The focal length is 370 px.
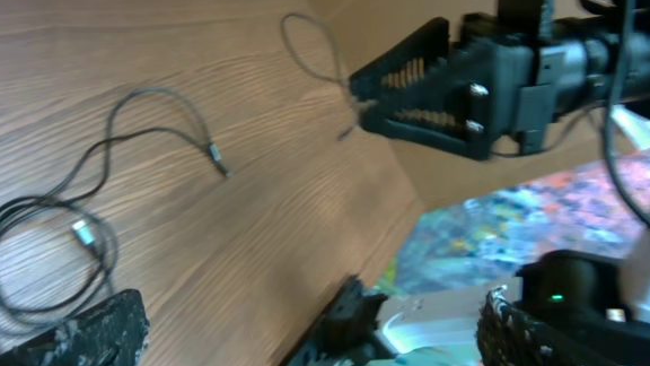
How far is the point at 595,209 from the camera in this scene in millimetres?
835

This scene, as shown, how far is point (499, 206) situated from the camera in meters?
0.951

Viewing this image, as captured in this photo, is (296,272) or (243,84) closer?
(296,272)

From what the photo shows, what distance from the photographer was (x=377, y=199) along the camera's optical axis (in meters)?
0.897

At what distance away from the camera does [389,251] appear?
86.4 centimetres

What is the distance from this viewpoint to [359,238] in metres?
0.801

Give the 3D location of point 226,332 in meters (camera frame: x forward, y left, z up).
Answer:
(0.524, 0.143, -0.215)

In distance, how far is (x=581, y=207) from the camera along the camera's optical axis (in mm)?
848

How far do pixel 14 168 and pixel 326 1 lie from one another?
31.80 inches

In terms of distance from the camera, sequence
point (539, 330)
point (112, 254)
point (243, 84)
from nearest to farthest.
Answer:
1. point (539, 330)
2. point (112, 254)
3. point (243, 84)

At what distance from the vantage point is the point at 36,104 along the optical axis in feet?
1.471

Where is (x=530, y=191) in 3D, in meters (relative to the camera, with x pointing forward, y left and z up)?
(0.894, -0.497, -0.020)

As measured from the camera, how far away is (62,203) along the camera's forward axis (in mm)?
433

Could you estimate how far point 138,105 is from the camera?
0.543 meters

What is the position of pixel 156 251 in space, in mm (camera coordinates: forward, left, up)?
(492, 230, -93)

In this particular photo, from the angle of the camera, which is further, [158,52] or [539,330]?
[158,52]

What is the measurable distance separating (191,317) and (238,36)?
1.787 ft

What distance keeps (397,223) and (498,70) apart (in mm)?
756

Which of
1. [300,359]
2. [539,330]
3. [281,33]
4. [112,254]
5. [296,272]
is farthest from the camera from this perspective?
[281,33]

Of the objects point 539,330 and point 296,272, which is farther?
point 296,272

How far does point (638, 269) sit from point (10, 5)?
752 millimetres

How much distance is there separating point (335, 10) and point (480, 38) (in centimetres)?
84.5

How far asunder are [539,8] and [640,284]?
0.246 meters
